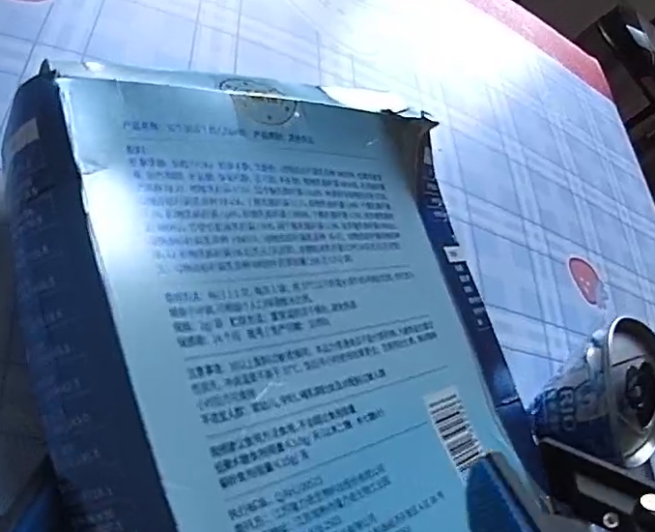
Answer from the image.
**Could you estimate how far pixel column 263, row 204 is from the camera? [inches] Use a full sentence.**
The estimated depth of pixel column 263, row 204 from the camera is 5.5 inches.

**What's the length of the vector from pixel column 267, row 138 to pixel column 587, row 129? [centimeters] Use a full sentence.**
Between pixel column 267, row 138 and pixel column 587, row 129, the distance is 28.3 centimeters.

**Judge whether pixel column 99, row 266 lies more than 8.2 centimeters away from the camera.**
yes

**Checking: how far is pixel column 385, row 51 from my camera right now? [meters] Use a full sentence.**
Pixel column 385, row 51 has a depth from the camera of 0.256 meters.

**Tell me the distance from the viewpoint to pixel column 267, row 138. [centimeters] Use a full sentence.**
Relative to the camera, pixel column 267, row 138 sits at a depth of 15.0 centimeters.

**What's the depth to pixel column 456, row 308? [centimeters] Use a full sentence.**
The depth of pixel column 456, row 308 is 17.6 centimeters.

